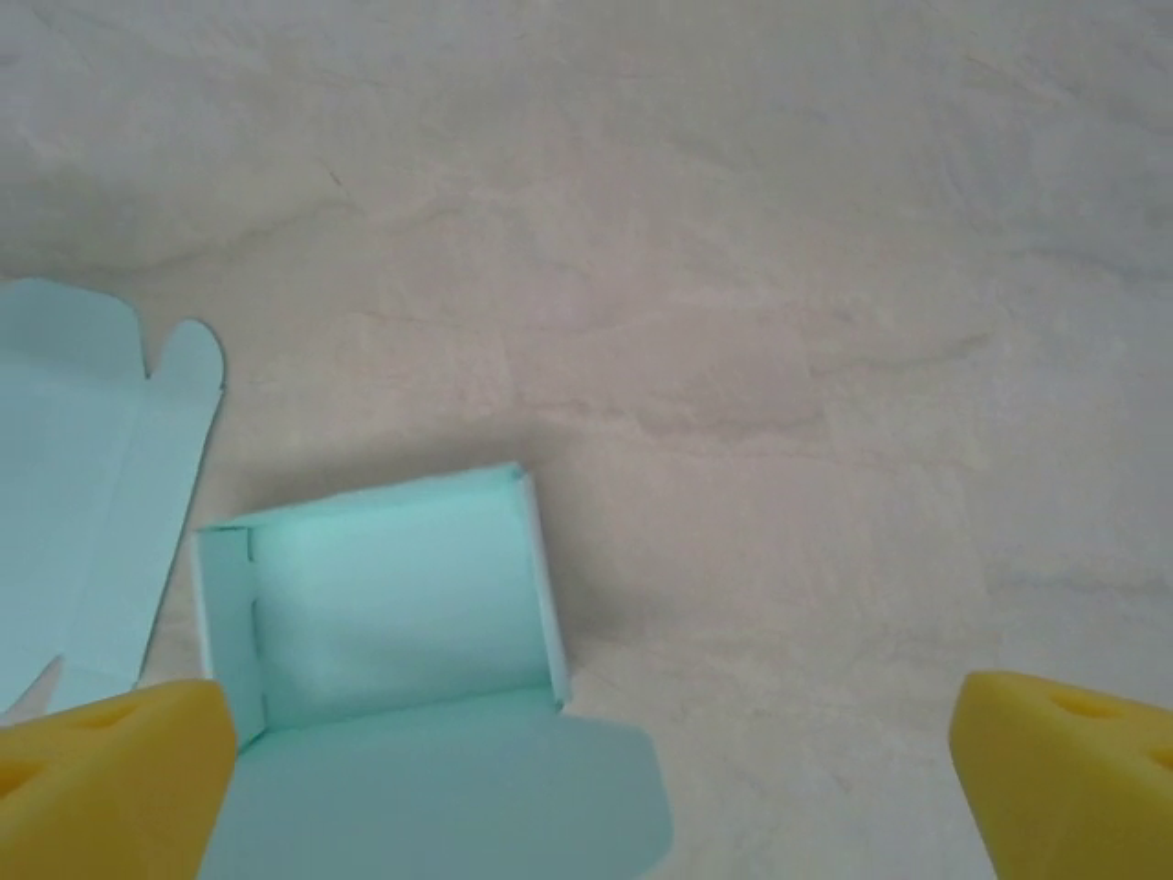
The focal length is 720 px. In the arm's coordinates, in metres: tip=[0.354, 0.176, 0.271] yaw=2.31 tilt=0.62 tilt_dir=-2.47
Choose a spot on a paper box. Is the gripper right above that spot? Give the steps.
Paper box: at (385, 655)
Going straight down, the gripper lands at: (563, 599)
Offset right in the image: about -0.087 m
Offset up in the image: about -0.025 m
Image right, in the arm's axes = (cos(yaw), sin(yaw)) = (cos(2.31), sin(2.31)) = (-0.674, 0.739)
Image up, in the arm's axes = (-sin(yaw), cos(yaw)) = (-0.739, -0.674)
Move = offset right * image right + offset up * image up = -0.087 * (-0.674, 0.739) + (-0.025) * (-0.739, -0.674) = (0.077, -0.047) m
Goal = tip + move = (0.354, 0.176) + (0.077, -0.047) = (0.431, 0.129) m
Distance to move = sqrt(0.077^2 + (-0.047)^2) = 0.090 m
Lined up (within 0.02 m)? 0.090 >= 0.02, so no
